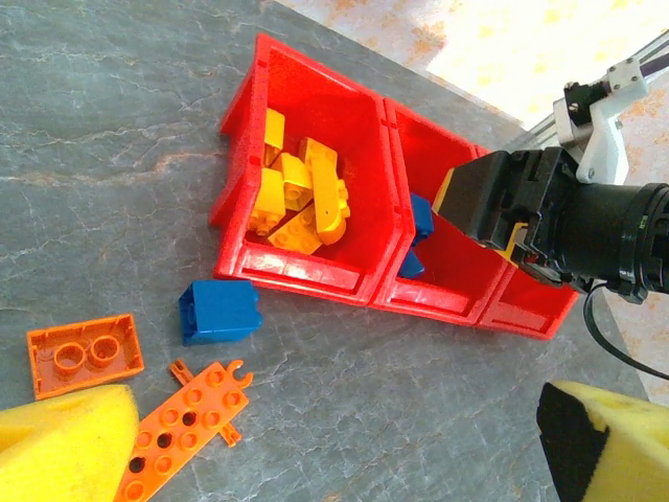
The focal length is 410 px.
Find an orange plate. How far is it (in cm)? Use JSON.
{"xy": [191, 417], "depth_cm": 22.7}
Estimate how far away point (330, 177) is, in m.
0.322
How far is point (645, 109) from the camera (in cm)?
66.4
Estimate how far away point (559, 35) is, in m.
0.614
